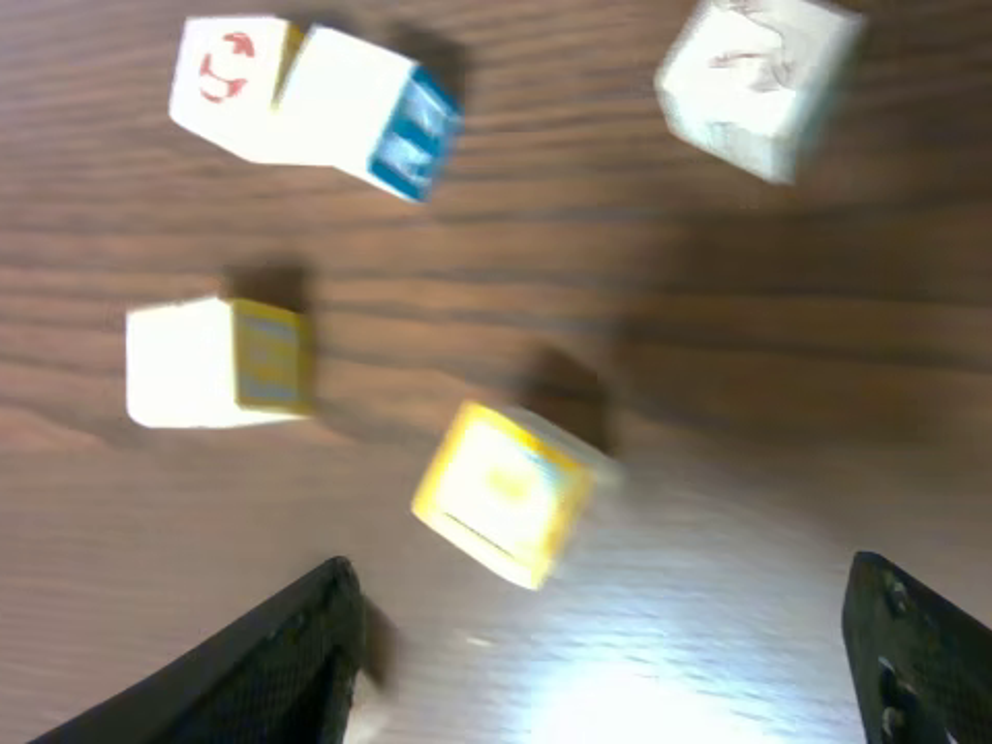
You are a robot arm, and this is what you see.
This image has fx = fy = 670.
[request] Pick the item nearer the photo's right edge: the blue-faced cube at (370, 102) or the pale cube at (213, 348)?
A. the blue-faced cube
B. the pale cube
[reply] A
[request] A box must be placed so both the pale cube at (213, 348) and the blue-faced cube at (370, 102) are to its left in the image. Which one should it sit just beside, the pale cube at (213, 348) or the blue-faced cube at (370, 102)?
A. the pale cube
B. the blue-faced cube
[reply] B
